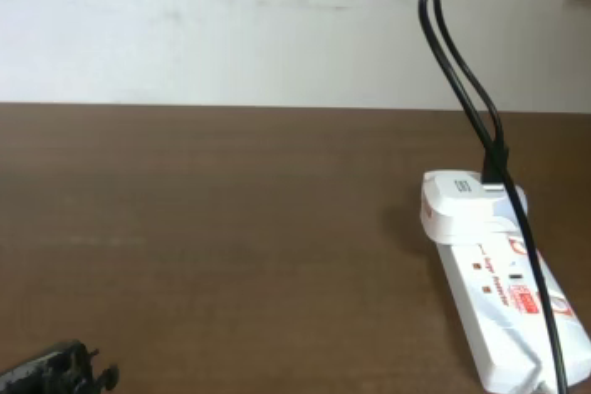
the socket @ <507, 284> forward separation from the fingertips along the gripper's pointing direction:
21 centimetres
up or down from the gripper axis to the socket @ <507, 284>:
down
